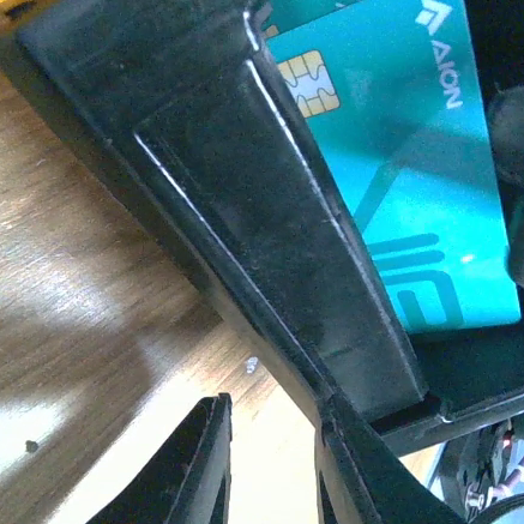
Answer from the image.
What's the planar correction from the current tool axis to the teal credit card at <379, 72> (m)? Right 0.018m, then up 0.066m.
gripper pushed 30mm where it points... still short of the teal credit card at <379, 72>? Nope.
